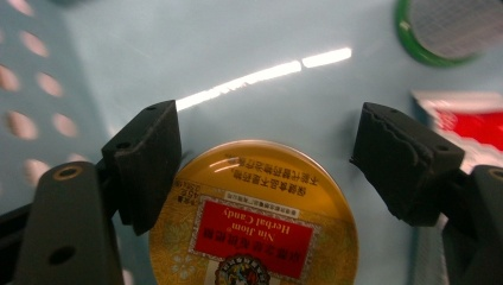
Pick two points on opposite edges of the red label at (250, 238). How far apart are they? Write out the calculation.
Actual span ≈ 3.5 cm
Endpoints: (199, 224), (307, 254)
Apparent span = √((307 − 199)² + (254 − 224)²) = 112 px
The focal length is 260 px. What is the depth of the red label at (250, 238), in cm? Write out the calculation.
Depth = focal length × actual span ÷ apparent span = 260 × 3.5 ÷ 112 = 8.1 cm
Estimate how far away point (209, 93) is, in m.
0.103
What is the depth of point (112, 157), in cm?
6.4
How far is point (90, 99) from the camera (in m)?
0.102
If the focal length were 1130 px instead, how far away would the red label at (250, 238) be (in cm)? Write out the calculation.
Depth = focal length × actual span ÷ apparent span = 1130 × 3.5 ÷ 112 = 35.3 cm
